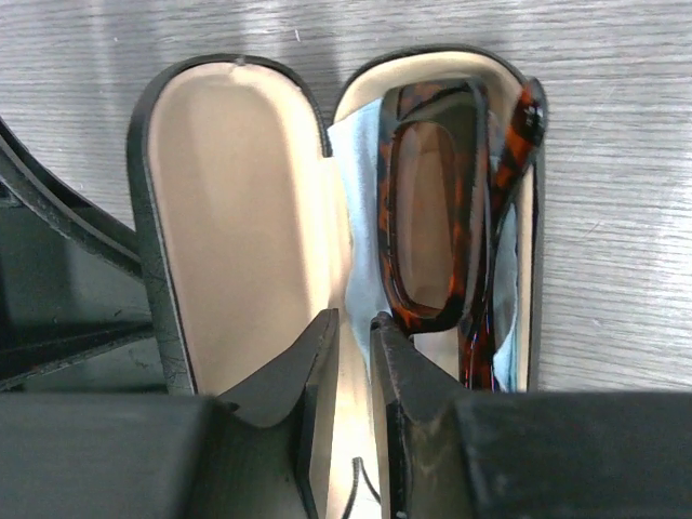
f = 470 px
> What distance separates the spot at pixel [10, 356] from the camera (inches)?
4.2 inches
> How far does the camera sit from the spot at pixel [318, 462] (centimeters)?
9.7 centimeters
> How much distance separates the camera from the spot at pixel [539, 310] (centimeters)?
13.7 centimeters
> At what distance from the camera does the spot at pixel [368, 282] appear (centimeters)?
14.0 centimeters
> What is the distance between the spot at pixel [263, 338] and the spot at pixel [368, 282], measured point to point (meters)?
0.035 meters
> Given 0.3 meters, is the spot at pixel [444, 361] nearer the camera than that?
Yes
